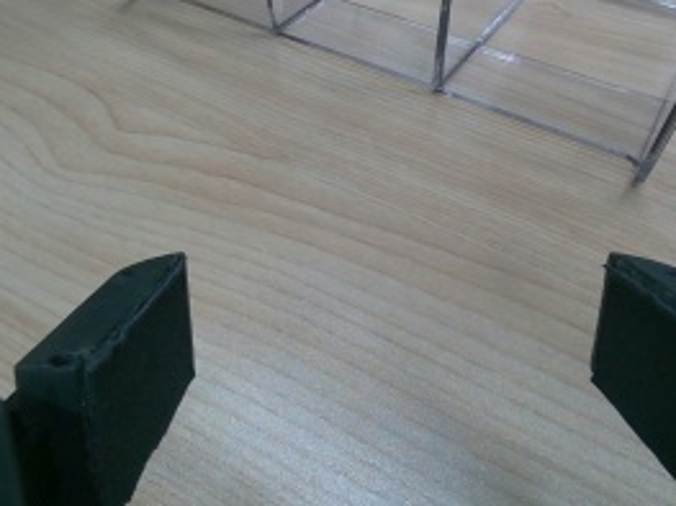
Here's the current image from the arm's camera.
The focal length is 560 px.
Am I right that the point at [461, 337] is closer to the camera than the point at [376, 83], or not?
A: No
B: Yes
B: Yes
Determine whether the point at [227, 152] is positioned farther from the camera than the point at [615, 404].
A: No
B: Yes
B: Yes
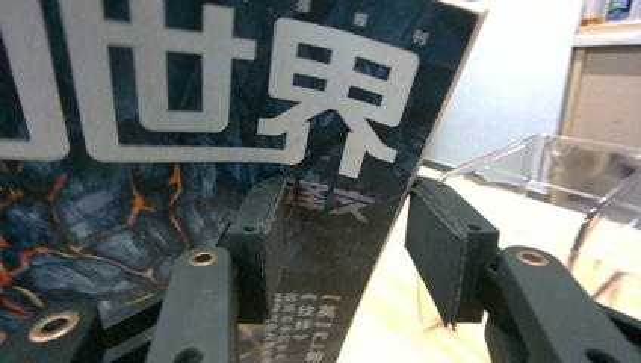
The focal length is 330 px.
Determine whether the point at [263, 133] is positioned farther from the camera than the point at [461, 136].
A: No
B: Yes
A: No
